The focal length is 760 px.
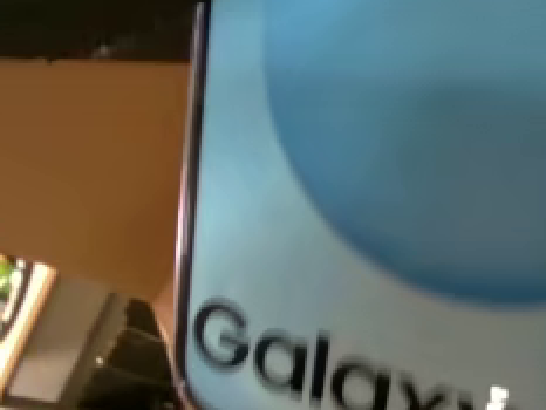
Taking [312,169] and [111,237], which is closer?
[312,169]

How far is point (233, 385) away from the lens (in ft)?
0.301

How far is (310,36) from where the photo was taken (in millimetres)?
79

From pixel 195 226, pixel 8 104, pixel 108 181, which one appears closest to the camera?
pixel 195 226

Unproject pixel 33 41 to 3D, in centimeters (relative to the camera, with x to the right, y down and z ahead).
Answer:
(-2.5, -1.7, 8.7)

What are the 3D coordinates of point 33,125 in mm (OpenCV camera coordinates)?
(-231, -77, 793)

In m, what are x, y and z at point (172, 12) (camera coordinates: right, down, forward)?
(-0.010, -0.020, 0.085)

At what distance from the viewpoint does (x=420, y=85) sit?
0.239 feet

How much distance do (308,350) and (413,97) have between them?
3.1 cm

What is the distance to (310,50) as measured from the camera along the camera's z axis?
0.079m

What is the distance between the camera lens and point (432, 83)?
0.072 meters

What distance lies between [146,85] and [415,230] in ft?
2.469

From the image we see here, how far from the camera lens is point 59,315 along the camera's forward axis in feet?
7.769

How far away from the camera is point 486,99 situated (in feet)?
0.228

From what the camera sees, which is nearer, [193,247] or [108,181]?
[193,247]

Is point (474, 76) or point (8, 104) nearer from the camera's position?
point (474, 76)

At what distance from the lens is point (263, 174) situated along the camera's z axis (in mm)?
85

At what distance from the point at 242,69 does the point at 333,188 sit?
0.016m

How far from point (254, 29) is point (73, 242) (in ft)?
2.627

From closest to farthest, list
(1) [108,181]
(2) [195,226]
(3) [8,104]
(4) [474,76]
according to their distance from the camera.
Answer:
(4) [474,76] → (2) [195,226] → (3) [8,104] → (1) [108,181]

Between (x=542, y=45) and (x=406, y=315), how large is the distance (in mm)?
30

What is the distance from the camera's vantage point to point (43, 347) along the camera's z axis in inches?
93.97
